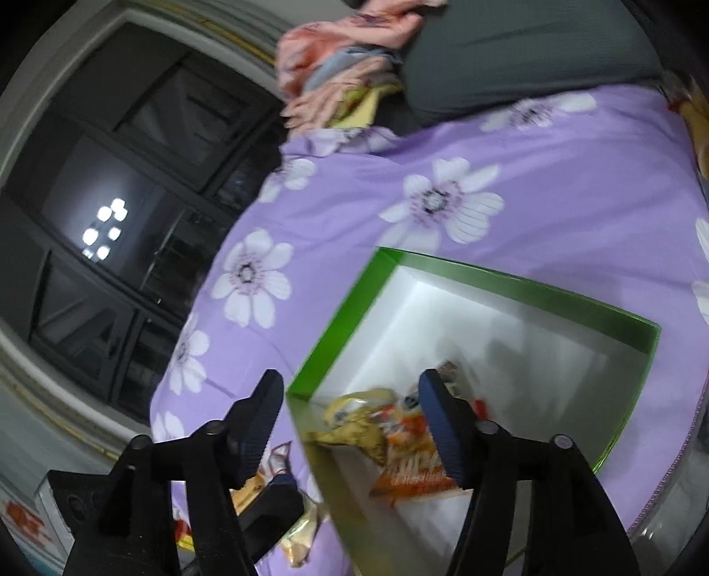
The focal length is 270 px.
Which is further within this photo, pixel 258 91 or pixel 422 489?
pixel 258 91

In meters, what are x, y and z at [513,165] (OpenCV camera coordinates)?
(0.222, -0.189, 0.295)

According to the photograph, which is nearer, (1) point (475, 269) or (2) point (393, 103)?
(1) point (475, 269)

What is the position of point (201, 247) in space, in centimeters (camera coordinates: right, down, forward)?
(-74.3, -26.9, 118.5)

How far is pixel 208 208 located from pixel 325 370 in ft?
3.770

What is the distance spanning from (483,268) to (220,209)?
49.85 inches

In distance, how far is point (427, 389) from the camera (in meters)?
0.103

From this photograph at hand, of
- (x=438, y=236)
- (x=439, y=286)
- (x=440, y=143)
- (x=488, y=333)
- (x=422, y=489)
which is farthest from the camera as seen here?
(x=440, y=143)

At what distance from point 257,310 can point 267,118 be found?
1.113 meters

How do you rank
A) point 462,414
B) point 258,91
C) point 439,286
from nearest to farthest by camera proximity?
1. point 462,414
2. point 439,286
3. point 258,91

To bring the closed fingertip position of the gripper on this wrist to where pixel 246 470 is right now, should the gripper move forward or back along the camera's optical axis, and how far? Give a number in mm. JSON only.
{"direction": "back", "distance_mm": 62}

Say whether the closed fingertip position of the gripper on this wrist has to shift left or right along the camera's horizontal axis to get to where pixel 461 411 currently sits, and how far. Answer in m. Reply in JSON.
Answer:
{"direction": "right", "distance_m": 0.036}

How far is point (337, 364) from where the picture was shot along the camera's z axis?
313 mm

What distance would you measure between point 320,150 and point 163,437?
937 millimetres

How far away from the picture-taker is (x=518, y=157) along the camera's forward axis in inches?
11.51

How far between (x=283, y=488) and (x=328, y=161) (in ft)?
2.146

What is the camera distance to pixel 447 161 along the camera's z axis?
1.360 ft

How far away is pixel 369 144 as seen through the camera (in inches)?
21.51

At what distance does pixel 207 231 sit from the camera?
117.4cm

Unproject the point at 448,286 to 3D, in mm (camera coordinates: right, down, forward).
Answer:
(96, -16, 262)

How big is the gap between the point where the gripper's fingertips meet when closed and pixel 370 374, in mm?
188

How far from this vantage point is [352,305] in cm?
30.1

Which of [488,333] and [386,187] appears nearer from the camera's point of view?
[488,333]

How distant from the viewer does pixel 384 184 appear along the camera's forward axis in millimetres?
531

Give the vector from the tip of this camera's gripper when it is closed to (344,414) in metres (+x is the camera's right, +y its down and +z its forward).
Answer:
(-0.008, 0.066, 0.107)

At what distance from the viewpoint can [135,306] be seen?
1010 millimetres

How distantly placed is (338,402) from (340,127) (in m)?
0.582
